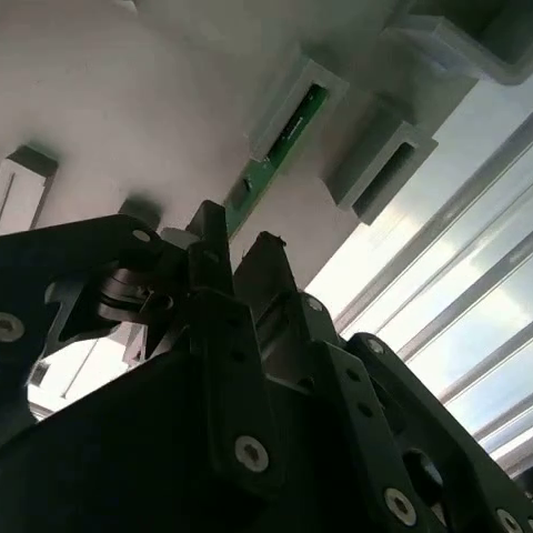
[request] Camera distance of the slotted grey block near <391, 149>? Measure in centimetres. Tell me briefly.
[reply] 14.6 centimetres or so.
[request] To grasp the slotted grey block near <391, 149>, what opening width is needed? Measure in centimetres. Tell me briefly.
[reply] About 3.3 centimetres, judging by the image.
